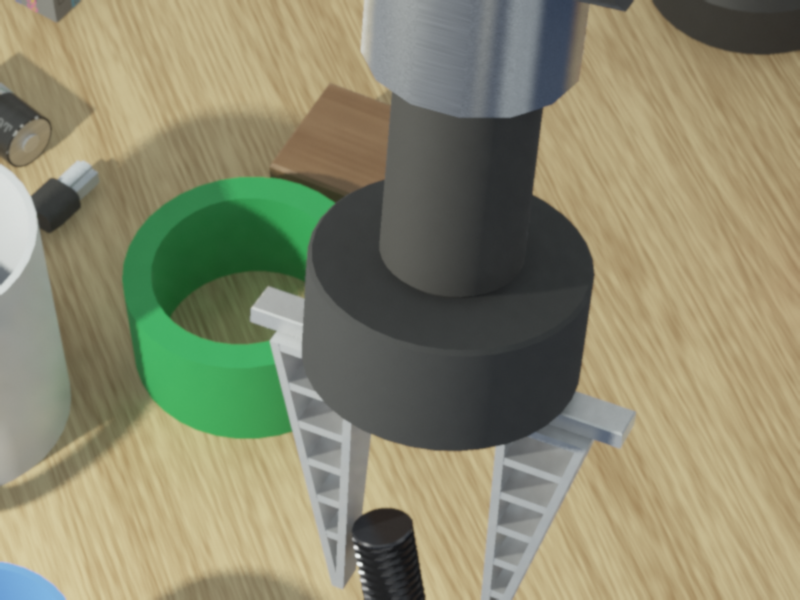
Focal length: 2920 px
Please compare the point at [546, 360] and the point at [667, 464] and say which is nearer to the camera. Looks like the point at [546, 360].
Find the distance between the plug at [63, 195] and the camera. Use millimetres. 1252 millimetres.
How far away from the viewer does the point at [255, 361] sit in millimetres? The depth is 1148 millimetres.
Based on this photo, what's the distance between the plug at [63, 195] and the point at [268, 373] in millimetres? My estimate is 155 millimetres.
